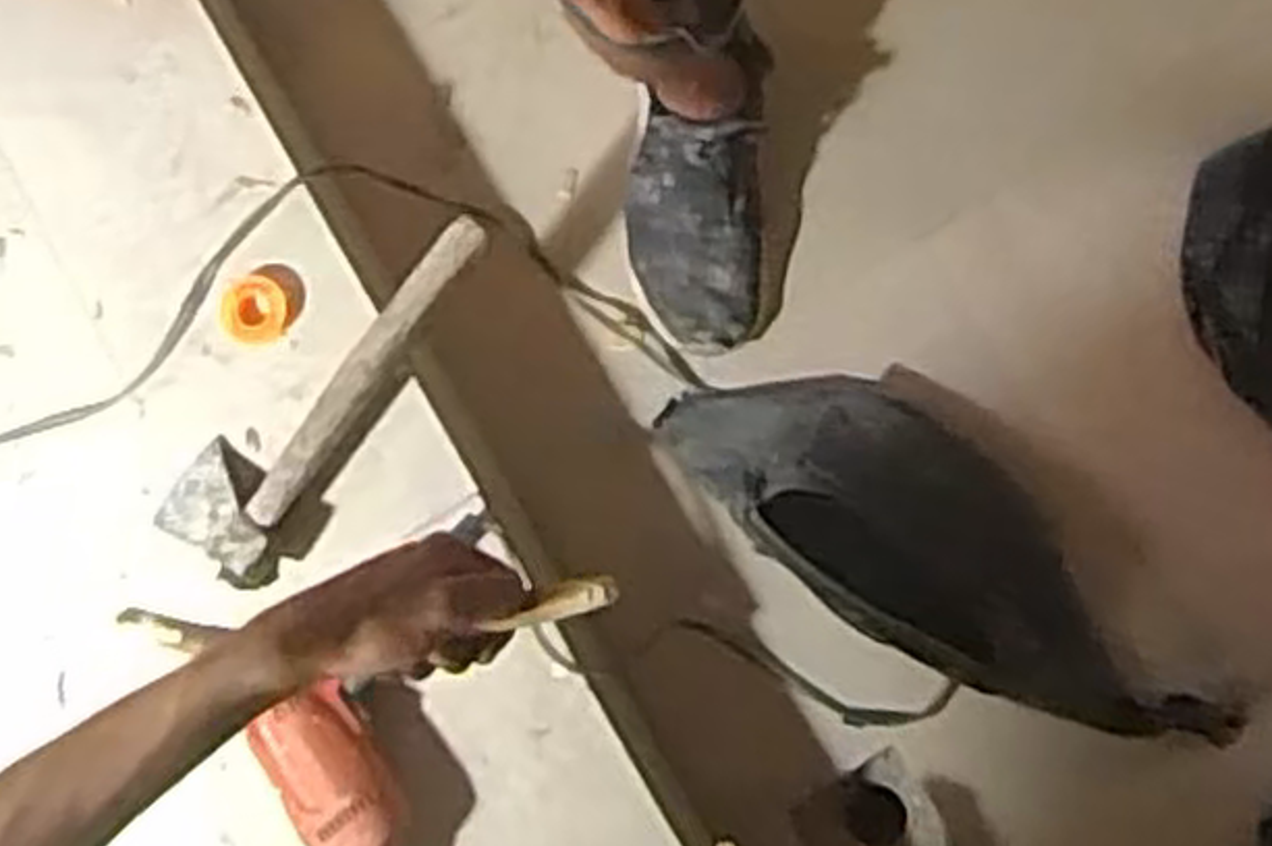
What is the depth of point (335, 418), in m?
1.09
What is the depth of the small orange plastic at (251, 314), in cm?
114.3
